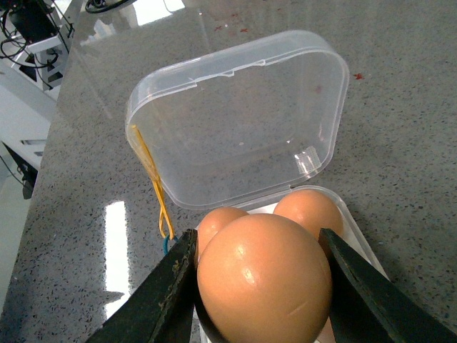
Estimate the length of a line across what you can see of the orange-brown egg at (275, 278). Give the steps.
Physical size ~ 3.7 cm
Edges: (197, 278), (330, 278)
Apparent size = 330 - 197 = 133 px
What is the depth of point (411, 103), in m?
0.272
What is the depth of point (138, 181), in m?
0.280
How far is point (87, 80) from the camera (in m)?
0.460
